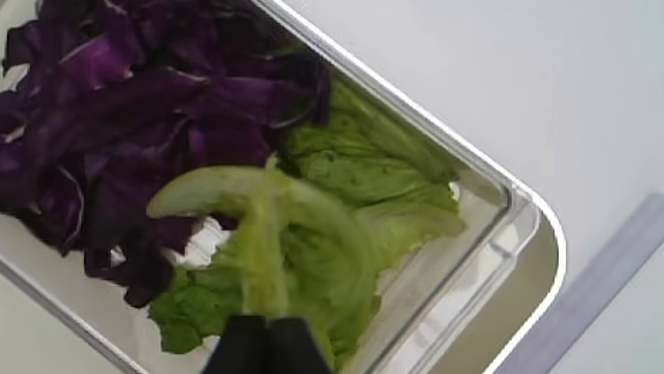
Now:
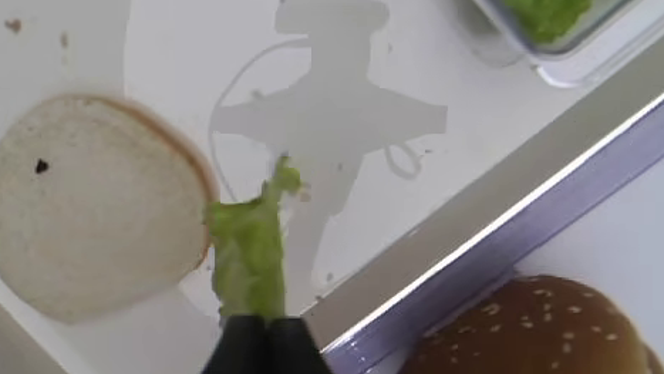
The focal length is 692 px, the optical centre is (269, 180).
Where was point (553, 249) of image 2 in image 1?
out of view
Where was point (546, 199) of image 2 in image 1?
out of view
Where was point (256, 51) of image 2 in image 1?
out of view
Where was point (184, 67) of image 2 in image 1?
out of view
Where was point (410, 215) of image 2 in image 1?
out of view
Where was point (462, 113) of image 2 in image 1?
out of view
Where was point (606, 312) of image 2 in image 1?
out of view
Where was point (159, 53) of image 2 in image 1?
out of view
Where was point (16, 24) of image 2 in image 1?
out of view
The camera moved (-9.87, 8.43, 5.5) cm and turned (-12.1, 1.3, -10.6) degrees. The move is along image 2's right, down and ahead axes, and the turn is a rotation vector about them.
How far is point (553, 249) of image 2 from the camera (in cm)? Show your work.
Same point in image 1: out of view, so can't triangulate
Depth ≈ 26.4 cm
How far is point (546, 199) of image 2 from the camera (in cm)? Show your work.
Same point in image 1: out of view, so can't triangulate
Depth ≈ 25.5 cm
